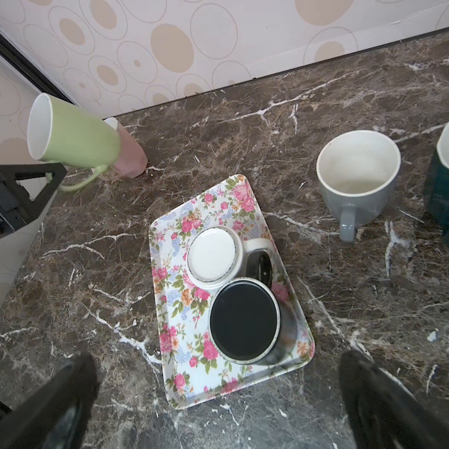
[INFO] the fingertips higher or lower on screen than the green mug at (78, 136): lower
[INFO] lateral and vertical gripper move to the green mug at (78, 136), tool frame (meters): left: 0.19 / up: 0.03
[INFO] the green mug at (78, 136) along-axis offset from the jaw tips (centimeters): 30
